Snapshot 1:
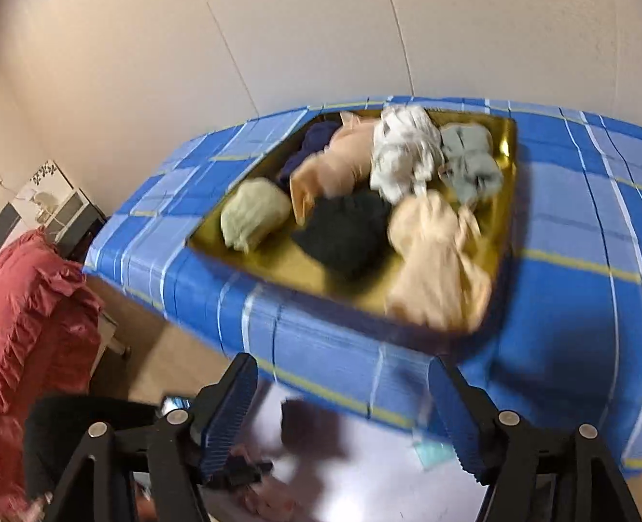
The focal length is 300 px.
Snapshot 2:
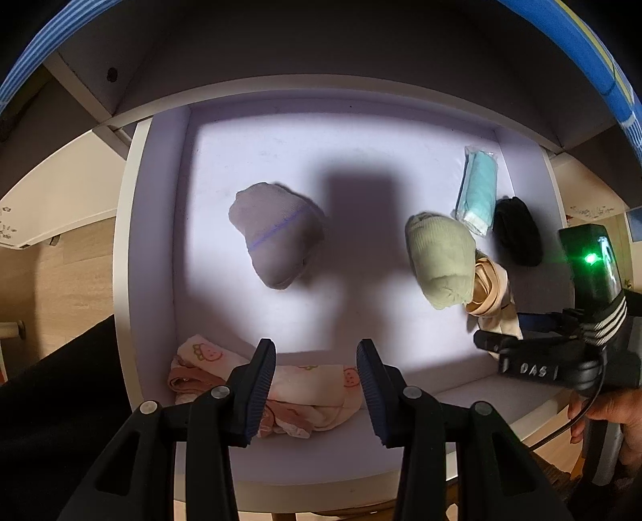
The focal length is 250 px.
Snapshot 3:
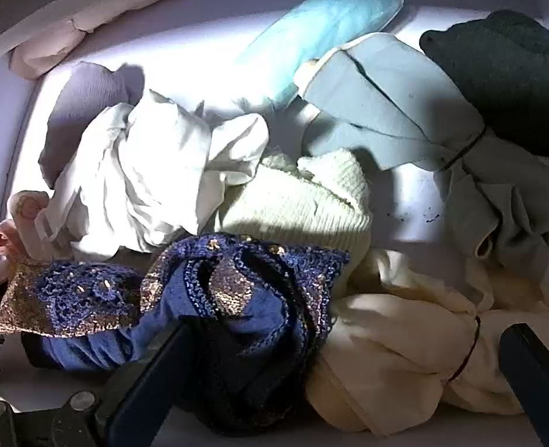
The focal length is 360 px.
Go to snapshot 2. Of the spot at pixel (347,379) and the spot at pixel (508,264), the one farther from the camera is the spot at pixel (508,264).
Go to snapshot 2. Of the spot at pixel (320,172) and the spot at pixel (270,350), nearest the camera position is the spot at pixel (270,350).
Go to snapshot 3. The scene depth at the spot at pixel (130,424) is 0.07 m.
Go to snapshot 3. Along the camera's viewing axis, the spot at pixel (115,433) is 0.07 m out.
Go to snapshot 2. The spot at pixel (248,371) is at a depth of 0.09 m.
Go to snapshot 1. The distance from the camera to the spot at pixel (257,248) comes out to 0.32 m.
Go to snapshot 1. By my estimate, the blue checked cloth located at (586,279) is 0.17 m from the camera.
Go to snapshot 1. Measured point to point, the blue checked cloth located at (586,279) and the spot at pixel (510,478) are 0.21 m apart.
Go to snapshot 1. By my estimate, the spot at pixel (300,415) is 0.49 m from the camera.
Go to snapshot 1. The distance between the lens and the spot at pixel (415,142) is 0.27 m.
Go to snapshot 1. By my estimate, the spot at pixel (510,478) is 0.04 m from the camera.
